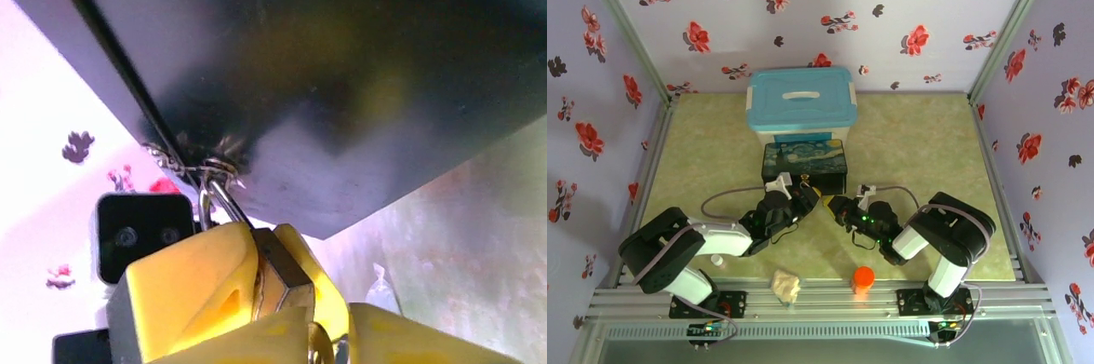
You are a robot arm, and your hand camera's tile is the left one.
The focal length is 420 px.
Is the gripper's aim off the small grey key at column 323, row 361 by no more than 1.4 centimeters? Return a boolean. False
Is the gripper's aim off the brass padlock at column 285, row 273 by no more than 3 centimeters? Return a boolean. True
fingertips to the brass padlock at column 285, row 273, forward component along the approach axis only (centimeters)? 1.1
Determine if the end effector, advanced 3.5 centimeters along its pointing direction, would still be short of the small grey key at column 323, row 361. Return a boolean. False
